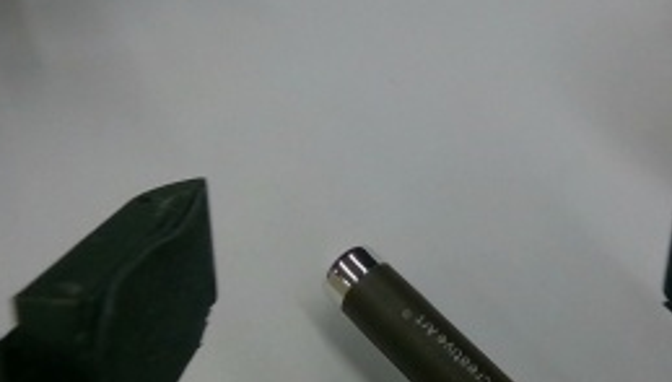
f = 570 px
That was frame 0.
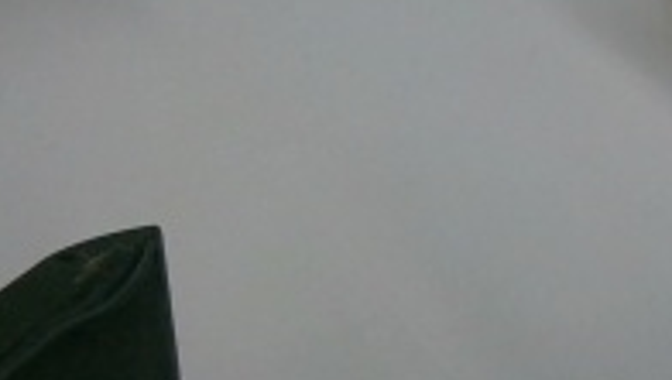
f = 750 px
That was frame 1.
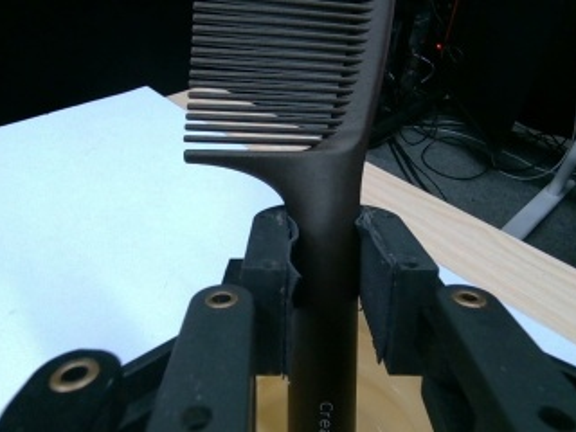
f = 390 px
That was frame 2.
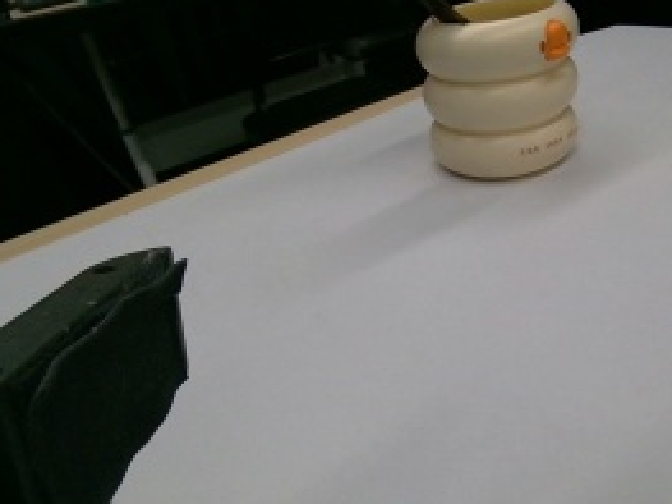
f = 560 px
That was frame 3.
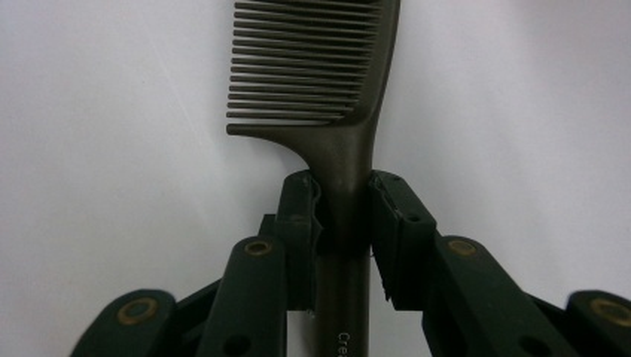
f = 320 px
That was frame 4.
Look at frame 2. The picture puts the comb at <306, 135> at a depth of 9.7 centimetres.
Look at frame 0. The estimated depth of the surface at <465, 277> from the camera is 17.6 centimetres.
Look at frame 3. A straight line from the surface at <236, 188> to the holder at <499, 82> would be 21.7 centimetres long.
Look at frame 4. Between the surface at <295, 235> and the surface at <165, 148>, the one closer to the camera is the surface at <295, 235>.
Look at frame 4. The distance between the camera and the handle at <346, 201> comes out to 9.0 centimetres.
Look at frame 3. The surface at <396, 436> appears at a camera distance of 20.5 centimetres.
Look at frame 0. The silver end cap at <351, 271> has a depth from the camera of 15.8 centimetres.
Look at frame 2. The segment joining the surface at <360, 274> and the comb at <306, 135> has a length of 3.7 centimetres.
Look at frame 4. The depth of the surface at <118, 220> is 10.2 centimetres.
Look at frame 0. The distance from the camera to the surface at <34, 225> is 21.2 centimetres.
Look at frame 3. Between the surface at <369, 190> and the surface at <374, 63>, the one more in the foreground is the surface at <369, 190>.
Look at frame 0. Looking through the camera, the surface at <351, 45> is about 25.0 centimetres away.
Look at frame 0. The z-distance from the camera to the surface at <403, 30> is 25.3 centimetres.
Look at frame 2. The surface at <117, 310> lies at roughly 24.0 centimetres from the camera.
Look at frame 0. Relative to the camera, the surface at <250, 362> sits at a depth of 17.0 centimetres.
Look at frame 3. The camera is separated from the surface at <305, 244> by 34.6 centimetres.
